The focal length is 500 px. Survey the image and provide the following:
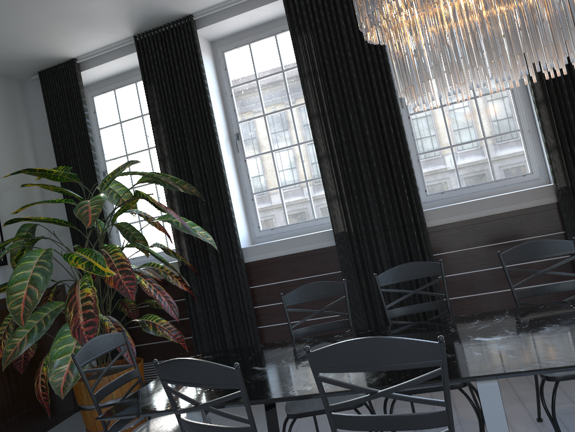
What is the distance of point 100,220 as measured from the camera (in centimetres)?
414

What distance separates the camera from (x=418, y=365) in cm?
139

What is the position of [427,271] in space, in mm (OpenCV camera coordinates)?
(812, 438, 2896)

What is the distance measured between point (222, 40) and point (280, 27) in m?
0.59

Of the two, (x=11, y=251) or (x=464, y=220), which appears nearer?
(x=464, y=220)

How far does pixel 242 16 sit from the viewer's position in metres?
4.37

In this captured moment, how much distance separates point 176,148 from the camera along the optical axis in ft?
14.7

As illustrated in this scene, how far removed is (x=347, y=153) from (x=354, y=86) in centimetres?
53

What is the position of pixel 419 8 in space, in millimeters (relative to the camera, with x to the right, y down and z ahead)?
(534, -755, 2008)

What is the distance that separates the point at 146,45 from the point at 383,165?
242 centimetres

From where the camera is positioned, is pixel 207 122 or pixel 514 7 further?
pixel 207 122

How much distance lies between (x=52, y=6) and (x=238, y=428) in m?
3.48

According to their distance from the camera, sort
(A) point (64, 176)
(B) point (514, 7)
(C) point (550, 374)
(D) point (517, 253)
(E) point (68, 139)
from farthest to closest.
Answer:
(E) point (68, 139) → (A) point (64, 176) → (D) point (517, 253) → (C) point (550, 374) → (B) point (514, 7)

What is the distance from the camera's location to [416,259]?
383 cm

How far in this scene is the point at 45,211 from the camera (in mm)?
4992

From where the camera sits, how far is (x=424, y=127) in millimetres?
4202

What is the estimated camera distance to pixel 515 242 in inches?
144

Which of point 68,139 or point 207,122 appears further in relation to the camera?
point 68,139

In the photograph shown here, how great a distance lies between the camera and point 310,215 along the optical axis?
4515 mm

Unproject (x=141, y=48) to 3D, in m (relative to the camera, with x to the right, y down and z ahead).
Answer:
(-1.32, -1.34, 4.52)

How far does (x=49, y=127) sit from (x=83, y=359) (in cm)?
323

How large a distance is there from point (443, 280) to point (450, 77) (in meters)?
1.30

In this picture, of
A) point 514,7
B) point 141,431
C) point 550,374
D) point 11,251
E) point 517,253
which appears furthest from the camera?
point 11,251
